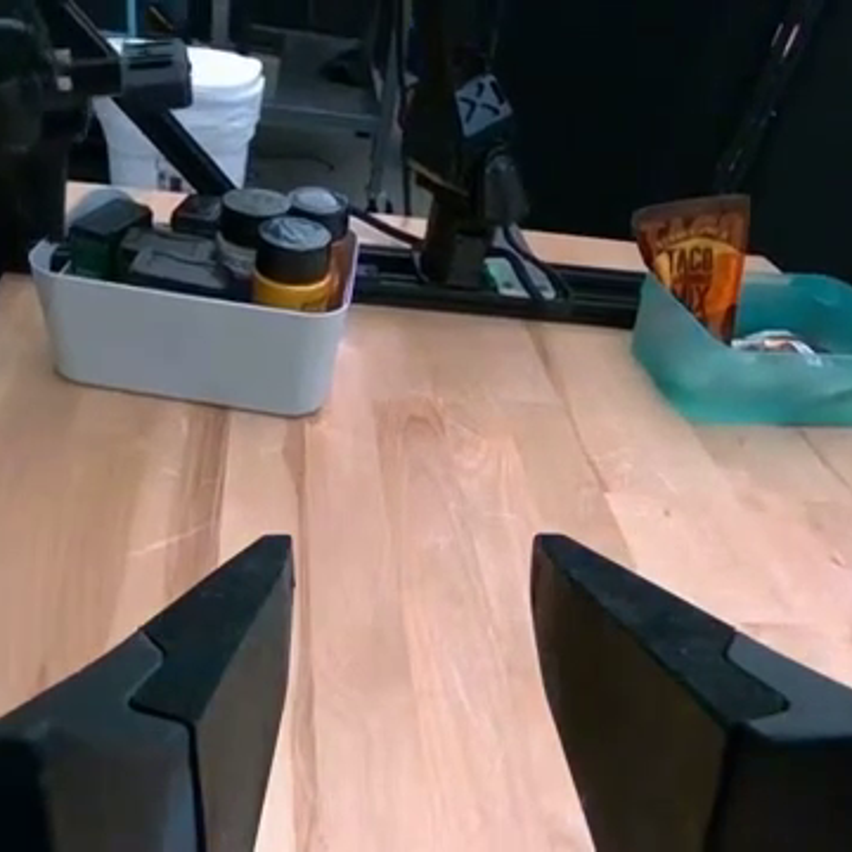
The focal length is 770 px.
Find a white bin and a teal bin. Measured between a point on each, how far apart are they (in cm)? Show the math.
White bin: at (152, 341), depth: about 44.9 cm
Teal bin: at (789, 389), depth: about 54.7 cm
Offset in the image plane: about 43.4 cm
Depth offset = 54.7 - 44.9 = 9.8 cm
Straight-line distance = sqrt(offset in the image plane^2 + depth offset^2) = sqrt(43.4^2 + 9.8^2) = 44.5 cm
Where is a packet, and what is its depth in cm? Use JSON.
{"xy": [694, 228], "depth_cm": 55.7}
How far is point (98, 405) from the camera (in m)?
0.48
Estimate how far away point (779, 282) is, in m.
0.64
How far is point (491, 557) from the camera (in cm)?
42.3
